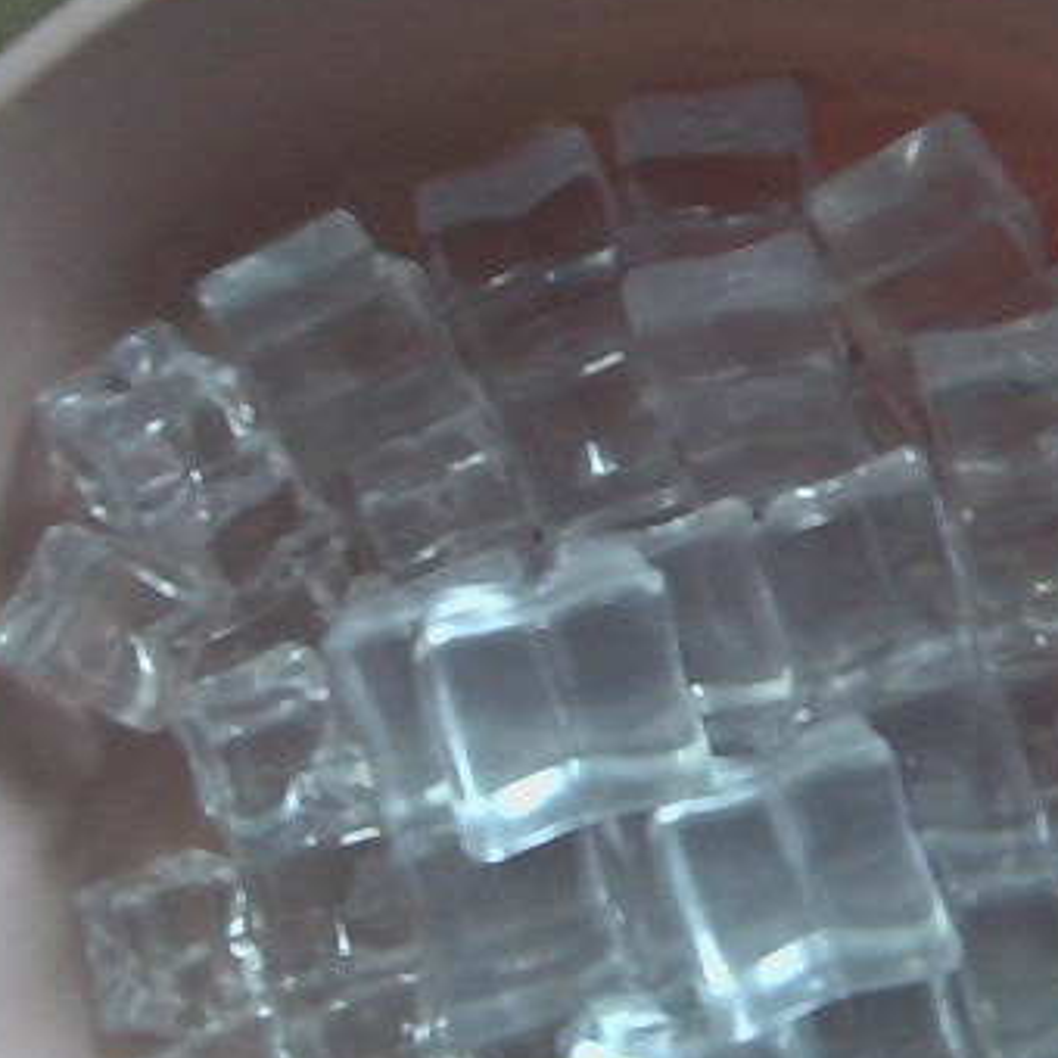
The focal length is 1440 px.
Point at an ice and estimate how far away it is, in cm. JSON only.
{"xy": [795, 869], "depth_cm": 15.0}
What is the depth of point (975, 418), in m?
0.160
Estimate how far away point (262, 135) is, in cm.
14.9
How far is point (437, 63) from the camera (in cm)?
15.1
